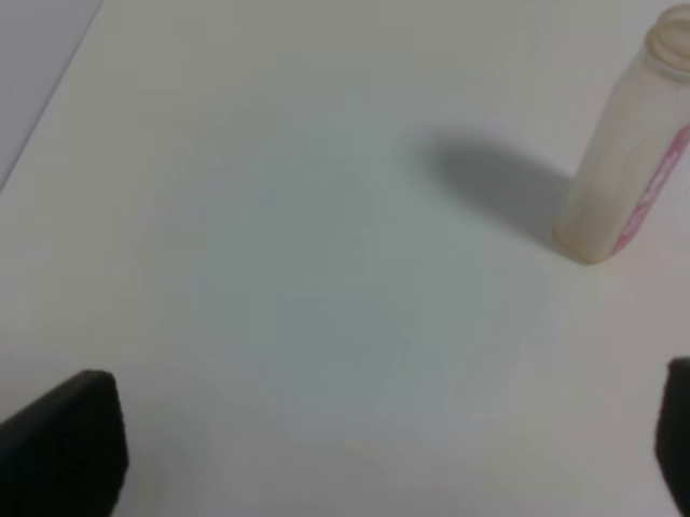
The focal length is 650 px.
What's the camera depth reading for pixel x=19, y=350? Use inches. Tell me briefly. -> Around 14.0 in.
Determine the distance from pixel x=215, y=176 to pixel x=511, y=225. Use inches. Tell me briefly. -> 7.8 in
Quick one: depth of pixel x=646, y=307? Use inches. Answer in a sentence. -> The camera is 14.6 in from pixel x=646, y=307.
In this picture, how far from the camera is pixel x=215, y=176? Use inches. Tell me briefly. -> Roughly 17.4 in.
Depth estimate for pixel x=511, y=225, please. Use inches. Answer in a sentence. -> Pixel x=511, y=225 sits about 16.2 in away.
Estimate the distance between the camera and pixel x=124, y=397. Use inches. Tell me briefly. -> Roughly 13.2 in from the viewpoint.
